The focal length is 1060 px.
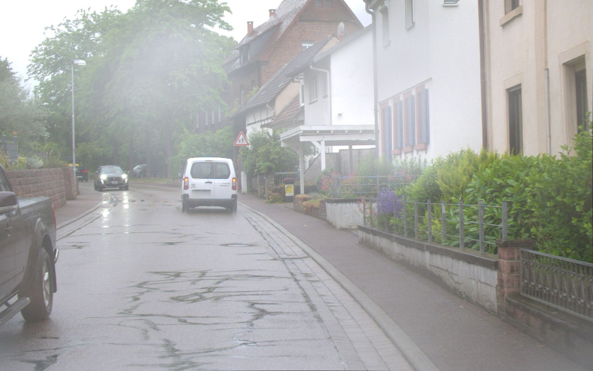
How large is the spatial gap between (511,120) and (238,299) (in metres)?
8.36

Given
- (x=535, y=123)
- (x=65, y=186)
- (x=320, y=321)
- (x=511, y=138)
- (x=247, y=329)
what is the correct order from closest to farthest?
(x=247, y=329)
(x=320, y=321)
(x=535, y=123)
(x=511, y=138)
(x=65, y=186)

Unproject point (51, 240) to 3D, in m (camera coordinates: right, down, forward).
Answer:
(-2.56, 0.62, 11.13)

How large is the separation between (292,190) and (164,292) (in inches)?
1116

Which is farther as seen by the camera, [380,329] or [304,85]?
[304,85]

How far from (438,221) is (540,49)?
427cm

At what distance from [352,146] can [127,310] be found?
97.6 ft

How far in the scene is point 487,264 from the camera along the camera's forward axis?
10.2 meters

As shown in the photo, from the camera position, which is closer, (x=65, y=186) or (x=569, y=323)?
(x=569, y=323)

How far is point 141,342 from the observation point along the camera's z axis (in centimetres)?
930

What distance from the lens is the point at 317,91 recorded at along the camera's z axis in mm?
50912

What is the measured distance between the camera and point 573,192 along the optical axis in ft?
28.8

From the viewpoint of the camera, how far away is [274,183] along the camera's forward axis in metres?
45.7

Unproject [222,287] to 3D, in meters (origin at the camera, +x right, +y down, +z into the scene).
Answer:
(-0.91, 1.34, 13.44)

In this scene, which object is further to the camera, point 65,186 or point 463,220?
point 65,186

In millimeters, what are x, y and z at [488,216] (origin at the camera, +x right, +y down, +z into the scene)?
(2178, 389, 11870)

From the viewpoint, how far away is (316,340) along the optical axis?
9.53 meters

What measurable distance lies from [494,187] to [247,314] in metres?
3.34

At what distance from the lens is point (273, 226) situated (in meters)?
27.2

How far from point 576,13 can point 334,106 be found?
106 feet

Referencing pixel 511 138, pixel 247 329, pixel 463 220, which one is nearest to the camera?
pixel 247 329

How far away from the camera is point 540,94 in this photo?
17.0 metres

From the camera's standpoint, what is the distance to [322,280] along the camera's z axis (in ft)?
49.4
